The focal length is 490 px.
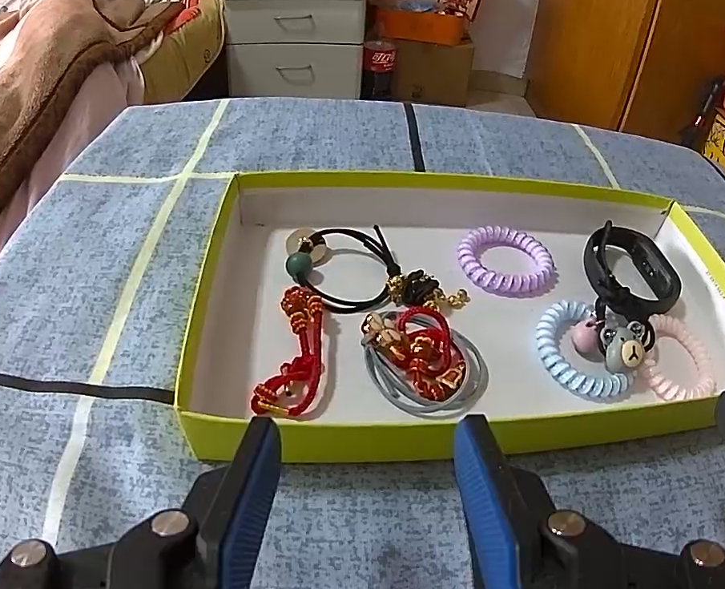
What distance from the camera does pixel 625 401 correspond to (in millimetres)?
198

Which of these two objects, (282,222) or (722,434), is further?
(282,222)

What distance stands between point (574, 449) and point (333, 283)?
136mm

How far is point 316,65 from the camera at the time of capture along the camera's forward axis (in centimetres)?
126.5

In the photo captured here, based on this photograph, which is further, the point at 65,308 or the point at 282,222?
the point at 282,222

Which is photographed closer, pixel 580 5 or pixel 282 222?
pixel 282 222

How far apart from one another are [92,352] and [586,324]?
8.96 inches

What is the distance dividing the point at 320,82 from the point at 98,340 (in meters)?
1.26

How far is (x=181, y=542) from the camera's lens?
0.07 m

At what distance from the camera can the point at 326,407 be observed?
0.19 meters

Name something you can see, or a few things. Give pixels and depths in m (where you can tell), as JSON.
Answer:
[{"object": "black band", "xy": [634, 264]}, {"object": "green bead", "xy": [300, 264], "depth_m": 0.236}, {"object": "purple coil tie", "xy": [505, 285]}, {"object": "blue coil tie", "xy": [557, 360]}, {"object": "yellow-green tray", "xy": [573, 436], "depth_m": 0.171}, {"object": "red knotted cord", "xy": [297, 367]}]

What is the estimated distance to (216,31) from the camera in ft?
3.70

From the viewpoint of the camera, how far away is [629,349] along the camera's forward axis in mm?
193

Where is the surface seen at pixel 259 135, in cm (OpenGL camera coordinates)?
(-7.6, 11.9, -34.9)

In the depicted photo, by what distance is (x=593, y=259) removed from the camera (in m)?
0.25

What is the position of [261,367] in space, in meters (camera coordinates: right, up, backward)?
(-0.043, -0.031, -0.204)

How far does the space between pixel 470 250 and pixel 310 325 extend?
96mm

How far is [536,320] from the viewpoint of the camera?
232 mm
